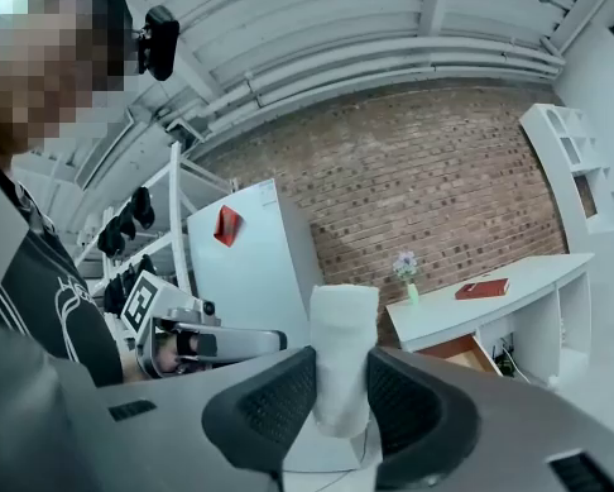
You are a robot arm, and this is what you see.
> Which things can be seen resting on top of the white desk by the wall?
a vase of flowers, a red book-like item
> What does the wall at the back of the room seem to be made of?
It seems to be made of brick.
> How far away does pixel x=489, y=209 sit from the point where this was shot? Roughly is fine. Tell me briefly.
Roughly 1.1 meters.
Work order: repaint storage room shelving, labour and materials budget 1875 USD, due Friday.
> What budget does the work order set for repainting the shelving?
The work order sets a budget of 1875 USD.
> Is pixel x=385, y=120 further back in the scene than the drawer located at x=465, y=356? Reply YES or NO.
YES.
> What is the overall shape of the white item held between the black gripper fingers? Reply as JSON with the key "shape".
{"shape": "cylindrical"}
